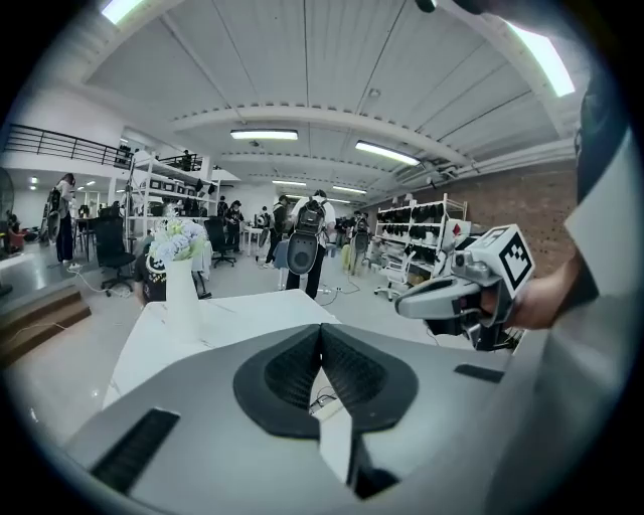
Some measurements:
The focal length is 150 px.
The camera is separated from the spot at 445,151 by 190.3 cm.
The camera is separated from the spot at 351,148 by 298.4 cm.
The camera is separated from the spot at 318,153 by 346.5 cm.
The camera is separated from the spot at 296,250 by 150.5 cm.
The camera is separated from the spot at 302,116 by 174.7 cm.
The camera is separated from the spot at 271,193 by 477.0 cm.
